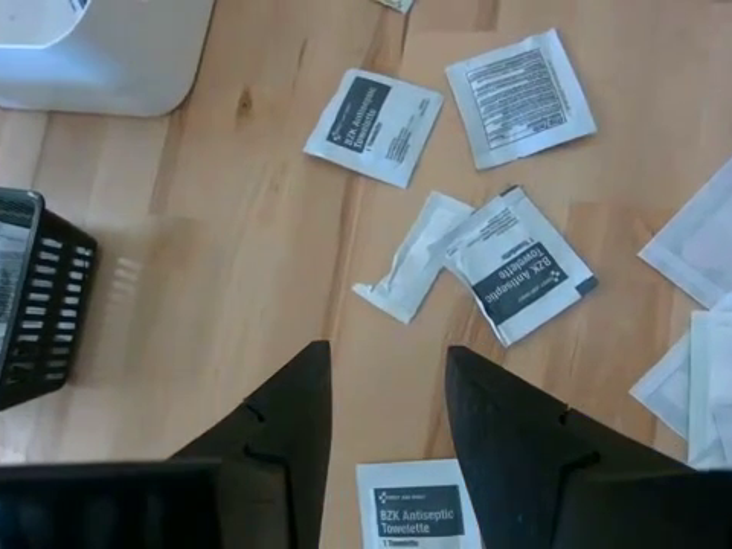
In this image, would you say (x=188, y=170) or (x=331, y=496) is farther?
(x=188, y=170)

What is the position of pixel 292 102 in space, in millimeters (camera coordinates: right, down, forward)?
(-40, -91, 261)

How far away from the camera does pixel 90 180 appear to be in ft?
0.949

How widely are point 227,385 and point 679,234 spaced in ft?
0.697

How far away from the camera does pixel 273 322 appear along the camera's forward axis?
9.58 inches

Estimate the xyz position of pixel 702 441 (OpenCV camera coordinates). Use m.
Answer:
(0.125, 0.063, 0.187)

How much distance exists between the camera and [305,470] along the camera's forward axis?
0.075 m

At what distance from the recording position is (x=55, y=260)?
0.243m

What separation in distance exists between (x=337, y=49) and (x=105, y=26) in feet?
0.361

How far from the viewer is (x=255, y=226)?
0.254 m

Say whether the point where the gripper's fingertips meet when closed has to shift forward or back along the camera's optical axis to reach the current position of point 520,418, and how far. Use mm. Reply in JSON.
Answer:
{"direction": "back", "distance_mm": 38}

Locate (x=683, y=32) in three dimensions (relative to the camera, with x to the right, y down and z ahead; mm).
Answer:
(135, -103, 214)

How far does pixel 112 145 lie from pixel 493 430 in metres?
0.290

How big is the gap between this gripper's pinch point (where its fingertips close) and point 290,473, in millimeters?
49

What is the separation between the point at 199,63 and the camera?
11.05 inches

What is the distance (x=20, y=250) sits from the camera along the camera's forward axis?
0.868 feet

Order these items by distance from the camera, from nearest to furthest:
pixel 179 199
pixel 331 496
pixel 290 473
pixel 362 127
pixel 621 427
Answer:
pixel 290 473
pixel 621 427
pixel 331 496
pixel 362 127
pixel 179 199

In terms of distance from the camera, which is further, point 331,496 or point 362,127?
point 362,127

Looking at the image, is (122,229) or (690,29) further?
(122,229)

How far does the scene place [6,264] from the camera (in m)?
0.261

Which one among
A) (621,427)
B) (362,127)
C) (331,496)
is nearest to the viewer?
(621,427)

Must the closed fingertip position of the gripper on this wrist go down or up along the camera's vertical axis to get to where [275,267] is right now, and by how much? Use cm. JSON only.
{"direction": "up", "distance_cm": 2.3}

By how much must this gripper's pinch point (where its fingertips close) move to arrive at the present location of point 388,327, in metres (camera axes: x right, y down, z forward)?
(0.004, 0.004, 0.118)

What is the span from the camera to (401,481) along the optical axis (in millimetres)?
215

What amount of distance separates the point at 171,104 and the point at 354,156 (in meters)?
0.115

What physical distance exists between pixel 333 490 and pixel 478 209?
5.63 inches

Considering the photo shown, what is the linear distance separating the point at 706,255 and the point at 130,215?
0.925ft
